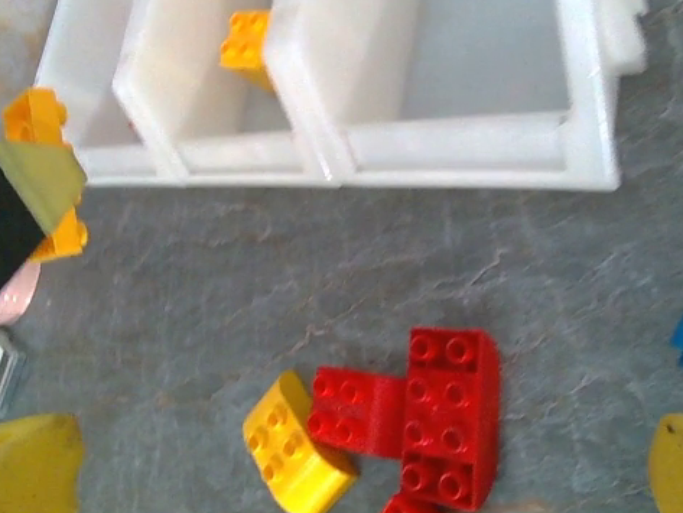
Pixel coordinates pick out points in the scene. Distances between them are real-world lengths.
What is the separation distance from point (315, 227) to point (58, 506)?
0.219m

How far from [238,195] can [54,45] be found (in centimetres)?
17.2

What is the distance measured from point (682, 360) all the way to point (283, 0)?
0.194 m

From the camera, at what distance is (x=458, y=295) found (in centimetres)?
24.1

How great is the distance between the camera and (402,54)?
0.270 metres

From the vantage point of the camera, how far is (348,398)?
23.7cm

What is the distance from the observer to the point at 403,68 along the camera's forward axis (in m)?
0.272

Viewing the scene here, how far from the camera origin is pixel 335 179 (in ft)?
0.833

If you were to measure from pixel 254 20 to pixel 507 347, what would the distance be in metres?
0.210

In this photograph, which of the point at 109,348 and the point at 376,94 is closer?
the point at 376,94

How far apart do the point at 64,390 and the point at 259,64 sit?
29.0 centimetres

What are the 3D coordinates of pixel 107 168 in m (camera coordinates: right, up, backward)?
(-0.154, 0.058, -0.376)

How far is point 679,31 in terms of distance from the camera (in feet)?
0.665

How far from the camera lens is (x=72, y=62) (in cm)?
38.9

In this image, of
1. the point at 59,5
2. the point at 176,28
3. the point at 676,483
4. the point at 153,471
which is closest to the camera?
the point at 676,483

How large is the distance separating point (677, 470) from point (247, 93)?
319 millimetres

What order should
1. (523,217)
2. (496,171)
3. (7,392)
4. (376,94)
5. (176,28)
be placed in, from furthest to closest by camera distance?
(7,392) > (176,28) > (376,94) > (523,217) > (496,171)

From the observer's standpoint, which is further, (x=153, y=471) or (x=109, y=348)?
(x=109, y=348)

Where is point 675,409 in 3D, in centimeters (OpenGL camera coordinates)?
(11.0, -5.1, -18.3)

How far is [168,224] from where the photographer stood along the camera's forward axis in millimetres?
388

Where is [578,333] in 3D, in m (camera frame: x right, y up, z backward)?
(0.088, -0.028, -0.207)

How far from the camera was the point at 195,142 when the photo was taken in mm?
303
